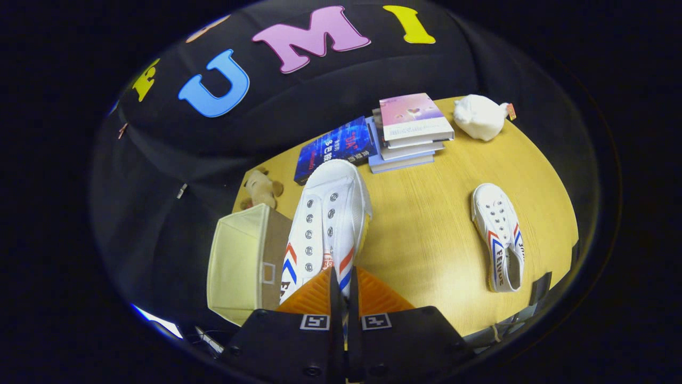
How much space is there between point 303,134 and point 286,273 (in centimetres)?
69.8

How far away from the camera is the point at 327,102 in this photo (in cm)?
57.4

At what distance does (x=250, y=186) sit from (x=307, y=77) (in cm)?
50.2

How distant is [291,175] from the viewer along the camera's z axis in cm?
60.4

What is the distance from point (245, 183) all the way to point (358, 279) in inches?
26.12

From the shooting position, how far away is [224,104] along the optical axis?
0.49 meters

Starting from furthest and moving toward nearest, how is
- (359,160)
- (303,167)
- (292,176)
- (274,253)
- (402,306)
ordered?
(292,176), (303,167), (359,160), (274,253), (402,306)

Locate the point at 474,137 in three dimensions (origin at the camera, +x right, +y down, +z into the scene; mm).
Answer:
(340, -185, 343)

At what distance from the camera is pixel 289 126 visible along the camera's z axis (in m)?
0.66

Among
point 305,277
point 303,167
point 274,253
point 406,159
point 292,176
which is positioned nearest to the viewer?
point 305,277

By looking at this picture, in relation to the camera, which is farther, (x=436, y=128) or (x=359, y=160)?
(x=359, y=160)

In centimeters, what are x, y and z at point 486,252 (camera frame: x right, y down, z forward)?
(25.3, 11.1, 22.5)

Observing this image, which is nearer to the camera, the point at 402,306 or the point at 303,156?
the point at 402,306

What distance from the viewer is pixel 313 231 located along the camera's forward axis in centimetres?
15.8

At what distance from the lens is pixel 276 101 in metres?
0.54

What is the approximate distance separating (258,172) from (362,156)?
0.43 meters

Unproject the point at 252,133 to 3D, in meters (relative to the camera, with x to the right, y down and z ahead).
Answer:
(-0.423, -0.342, 0.658)

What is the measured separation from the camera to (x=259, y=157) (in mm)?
791

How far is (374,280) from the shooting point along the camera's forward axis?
11.4cm

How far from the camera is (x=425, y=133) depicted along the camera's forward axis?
322mm

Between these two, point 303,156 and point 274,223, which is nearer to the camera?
point 274,223

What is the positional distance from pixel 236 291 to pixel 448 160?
25.40 inches

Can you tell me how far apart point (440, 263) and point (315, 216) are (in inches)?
9.81
